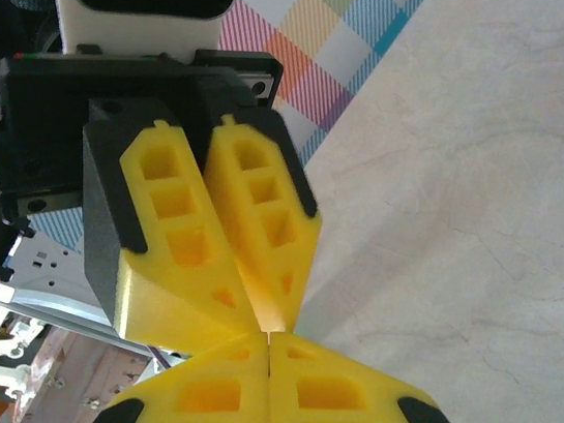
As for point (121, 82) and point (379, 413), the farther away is point (121, 82).
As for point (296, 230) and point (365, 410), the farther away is point (296, 230).
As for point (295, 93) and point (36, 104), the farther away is point (295, 93).
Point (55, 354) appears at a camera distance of 0.786 metres.
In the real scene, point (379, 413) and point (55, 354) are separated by 0.896 metres, point to point.
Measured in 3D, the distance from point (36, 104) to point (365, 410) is 0.109 metres.
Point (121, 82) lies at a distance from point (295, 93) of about 0.660 metres.
